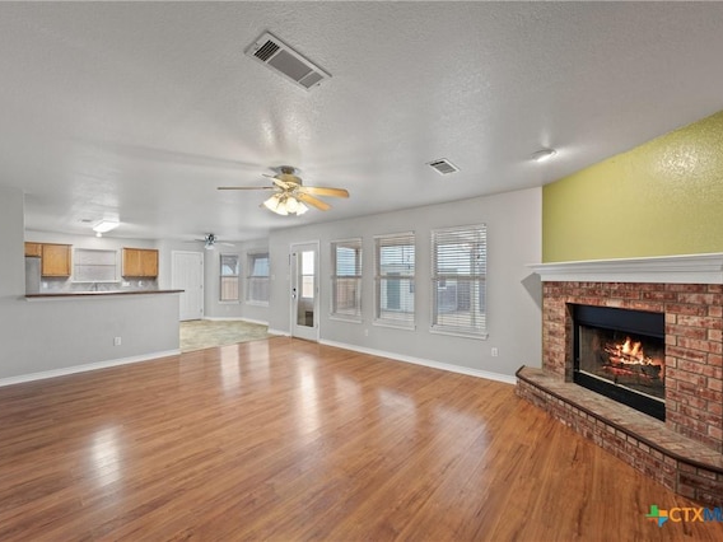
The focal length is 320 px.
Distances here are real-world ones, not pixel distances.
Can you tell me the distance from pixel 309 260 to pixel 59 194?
4.20 m

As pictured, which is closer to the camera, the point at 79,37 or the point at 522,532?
the point at 79,37

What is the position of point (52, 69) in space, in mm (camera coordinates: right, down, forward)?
(-1660, -1083, 1640)

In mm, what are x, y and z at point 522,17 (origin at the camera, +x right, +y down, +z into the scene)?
(695, -1104, 1425)

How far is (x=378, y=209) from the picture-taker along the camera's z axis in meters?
5.39

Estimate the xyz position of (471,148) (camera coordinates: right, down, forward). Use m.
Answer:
(0.96, -1.08, 2.86)

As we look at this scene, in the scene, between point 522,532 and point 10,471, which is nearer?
point 522,532

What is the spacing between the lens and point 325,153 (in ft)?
9.49

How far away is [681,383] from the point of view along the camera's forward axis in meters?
2.48

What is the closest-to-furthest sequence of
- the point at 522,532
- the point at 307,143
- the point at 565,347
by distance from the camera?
the point at 522,532 < the point at 307,143 < the point at 565,347

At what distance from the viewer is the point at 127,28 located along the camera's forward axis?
1390 mm

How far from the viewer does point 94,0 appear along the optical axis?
1240 mm

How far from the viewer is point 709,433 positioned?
2295mm

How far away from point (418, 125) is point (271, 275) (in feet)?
20.1

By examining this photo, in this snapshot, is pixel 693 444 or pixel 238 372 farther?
pixel 238 372

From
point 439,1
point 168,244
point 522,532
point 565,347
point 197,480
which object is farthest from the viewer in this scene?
point 168,244

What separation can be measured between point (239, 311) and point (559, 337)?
8.75 metres

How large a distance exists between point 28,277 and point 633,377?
8.39m

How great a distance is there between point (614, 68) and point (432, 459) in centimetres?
276

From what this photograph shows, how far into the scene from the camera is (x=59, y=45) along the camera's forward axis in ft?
4.81

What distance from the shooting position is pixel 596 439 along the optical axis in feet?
9.09

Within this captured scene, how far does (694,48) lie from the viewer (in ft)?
5.42

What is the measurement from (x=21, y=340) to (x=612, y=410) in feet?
22.1
